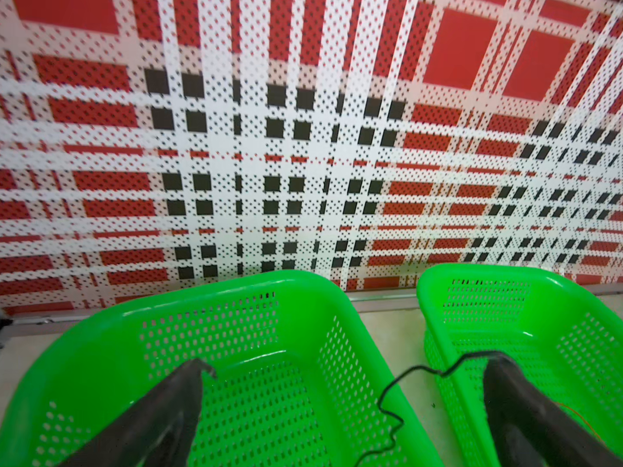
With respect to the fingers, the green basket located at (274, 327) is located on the left.
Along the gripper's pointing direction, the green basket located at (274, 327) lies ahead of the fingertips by 189 mm.
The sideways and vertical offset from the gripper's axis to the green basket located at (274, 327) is 79 mm to the left and 186 mm down.
